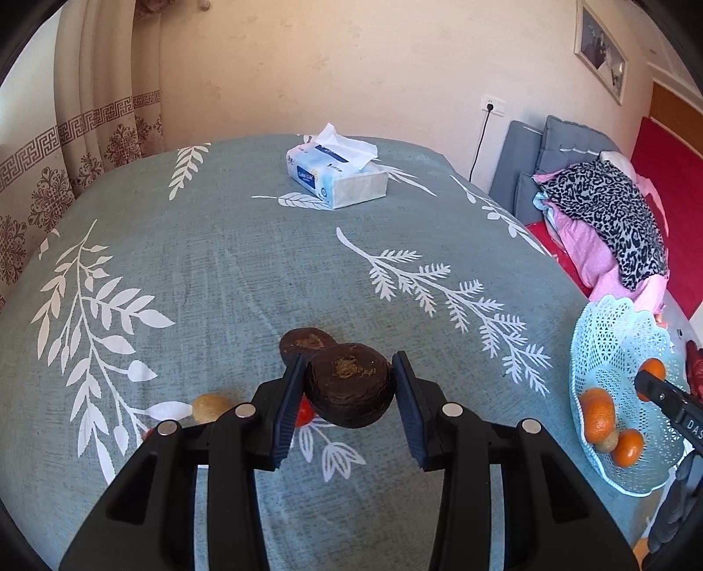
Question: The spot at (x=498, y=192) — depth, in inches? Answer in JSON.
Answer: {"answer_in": 53.8}

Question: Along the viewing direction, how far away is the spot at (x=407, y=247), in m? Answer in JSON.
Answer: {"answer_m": 0.294}

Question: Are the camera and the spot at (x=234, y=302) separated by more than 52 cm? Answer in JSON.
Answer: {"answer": false}

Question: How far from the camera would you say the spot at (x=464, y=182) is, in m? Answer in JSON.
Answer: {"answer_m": 0.463}

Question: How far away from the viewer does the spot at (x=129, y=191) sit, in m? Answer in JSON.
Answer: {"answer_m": 0.316}

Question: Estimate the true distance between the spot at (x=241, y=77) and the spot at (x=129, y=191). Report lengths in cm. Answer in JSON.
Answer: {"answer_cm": 75.5}

